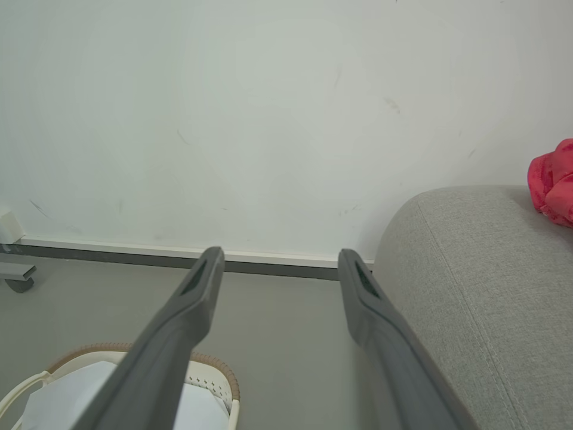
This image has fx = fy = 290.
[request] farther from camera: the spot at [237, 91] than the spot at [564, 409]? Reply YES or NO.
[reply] YES.
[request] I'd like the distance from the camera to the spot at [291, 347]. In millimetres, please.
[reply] 590
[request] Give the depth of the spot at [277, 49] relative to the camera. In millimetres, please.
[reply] 522
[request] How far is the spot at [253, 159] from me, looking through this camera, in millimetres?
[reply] 628
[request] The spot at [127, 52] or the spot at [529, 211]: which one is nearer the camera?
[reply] spot at [529, 211]
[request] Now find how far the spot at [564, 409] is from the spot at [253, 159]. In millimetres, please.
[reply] 578
